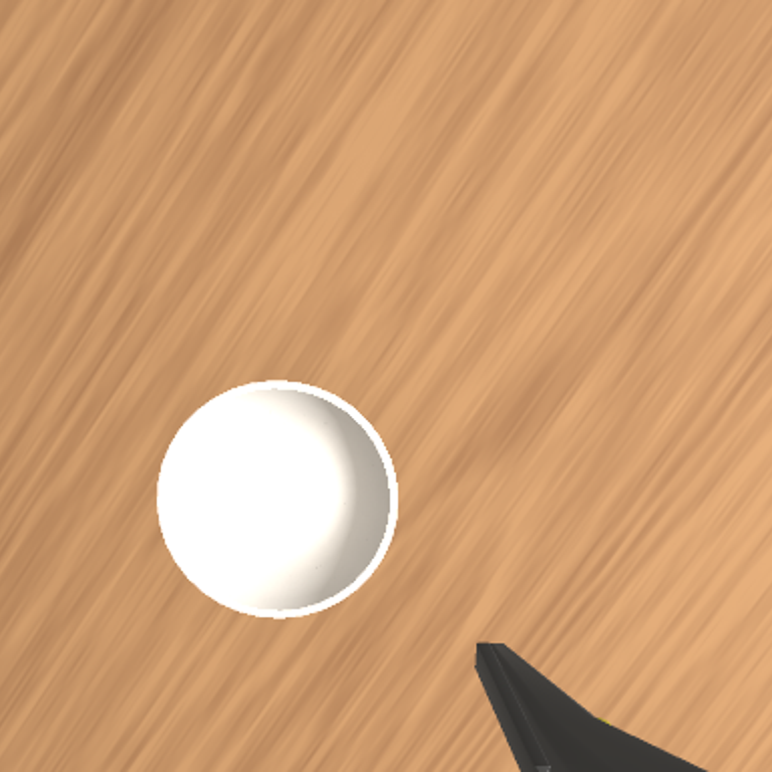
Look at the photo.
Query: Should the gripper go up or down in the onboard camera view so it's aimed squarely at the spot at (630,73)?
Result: Up
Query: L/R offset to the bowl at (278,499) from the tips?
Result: 0.8 inches to the right
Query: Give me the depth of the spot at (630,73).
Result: Around 12.9 inches
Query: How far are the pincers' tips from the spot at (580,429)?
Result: Around 10.1 inches
